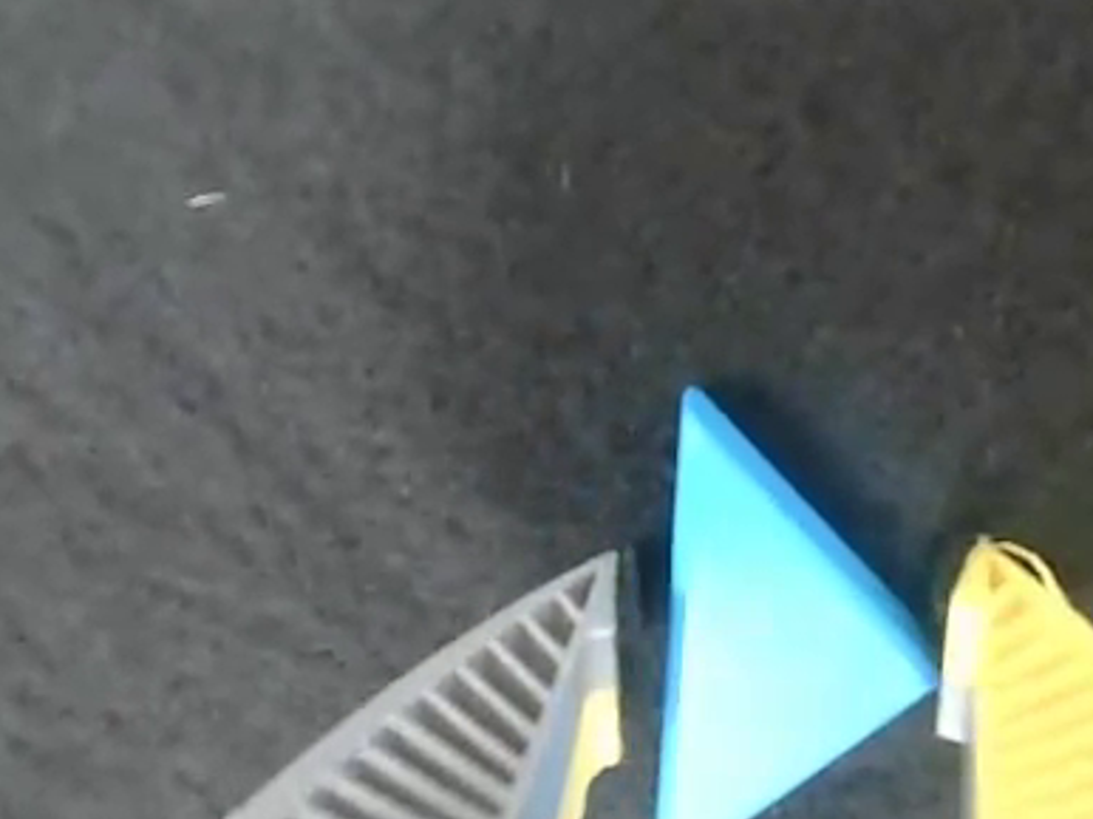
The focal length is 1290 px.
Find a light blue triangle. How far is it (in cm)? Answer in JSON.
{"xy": [768, 639], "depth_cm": 10.9}
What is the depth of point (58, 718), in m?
0.13
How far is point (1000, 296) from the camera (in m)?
0.10
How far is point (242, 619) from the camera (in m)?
0.12
